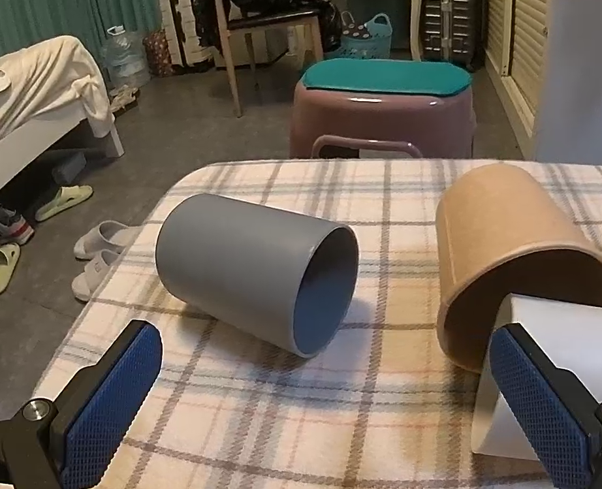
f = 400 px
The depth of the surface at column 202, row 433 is 0.188 m.
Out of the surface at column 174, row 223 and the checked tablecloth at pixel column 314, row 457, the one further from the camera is the surface at column 174, row 223.
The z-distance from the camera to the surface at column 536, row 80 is 1.169 m.
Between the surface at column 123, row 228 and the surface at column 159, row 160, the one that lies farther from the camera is the surface at column 159, row 160.
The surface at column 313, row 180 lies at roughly 0.350 m from the camera.
